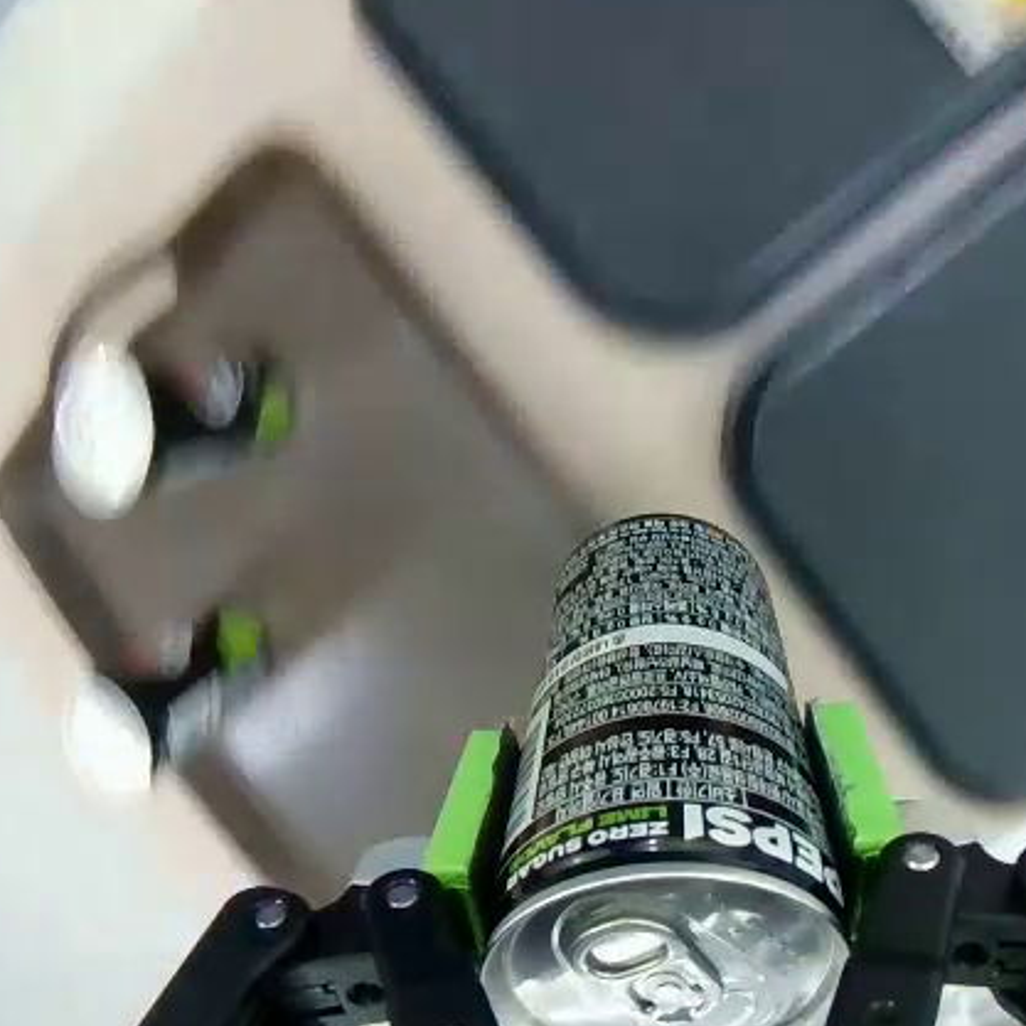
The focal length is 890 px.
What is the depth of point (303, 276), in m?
0.399
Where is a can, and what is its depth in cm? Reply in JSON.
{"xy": [670, 886], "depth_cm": 9.5}
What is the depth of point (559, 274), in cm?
38.5
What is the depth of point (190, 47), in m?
0.383
